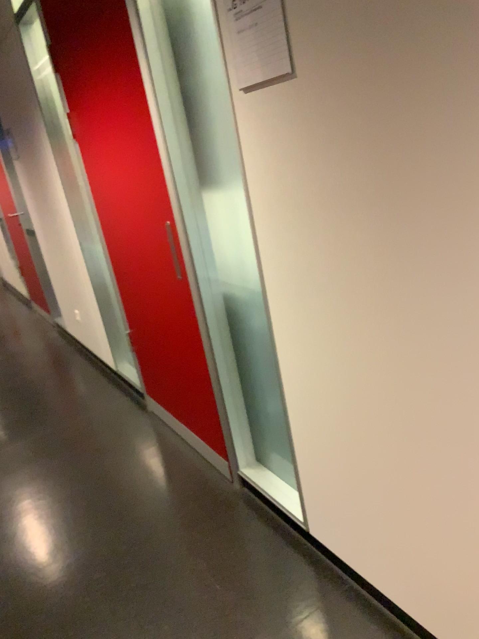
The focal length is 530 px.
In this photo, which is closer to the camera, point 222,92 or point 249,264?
point 222,92

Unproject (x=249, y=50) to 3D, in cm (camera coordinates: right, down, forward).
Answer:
(3, -61, 124)

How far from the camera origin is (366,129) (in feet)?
3.36

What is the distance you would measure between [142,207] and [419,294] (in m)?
1.37

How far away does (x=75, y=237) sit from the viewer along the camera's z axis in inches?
128

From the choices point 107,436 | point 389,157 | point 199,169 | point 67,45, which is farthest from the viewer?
point 107,436

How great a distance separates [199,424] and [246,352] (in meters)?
0.58

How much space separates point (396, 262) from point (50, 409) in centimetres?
280

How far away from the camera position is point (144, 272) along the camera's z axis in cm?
235

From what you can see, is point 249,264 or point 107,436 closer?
point 249,264

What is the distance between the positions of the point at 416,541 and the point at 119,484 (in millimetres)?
1503

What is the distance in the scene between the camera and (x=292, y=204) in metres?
1.30

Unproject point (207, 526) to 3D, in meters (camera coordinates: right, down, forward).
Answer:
(-0.12, 0.83, 2.06)

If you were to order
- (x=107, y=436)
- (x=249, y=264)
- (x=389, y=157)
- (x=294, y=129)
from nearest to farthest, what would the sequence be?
1. (x=389, y=157)
2. (x=294, y=129)
3. (x=249, y=264)
4. (x=107, y=436)

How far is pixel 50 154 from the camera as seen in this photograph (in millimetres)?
3191

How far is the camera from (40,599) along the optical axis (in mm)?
1872

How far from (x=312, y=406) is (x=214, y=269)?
26.9 inches

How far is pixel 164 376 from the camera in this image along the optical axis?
8.50 ft

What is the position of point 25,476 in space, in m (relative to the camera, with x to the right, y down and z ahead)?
(-1.06, 0.81, 2.64)

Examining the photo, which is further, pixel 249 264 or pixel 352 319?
pixel 249 264

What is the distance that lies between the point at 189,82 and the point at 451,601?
5.37 ft

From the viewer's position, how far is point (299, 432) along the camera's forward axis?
5.35ft

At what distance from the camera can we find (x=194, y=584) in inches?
71.1
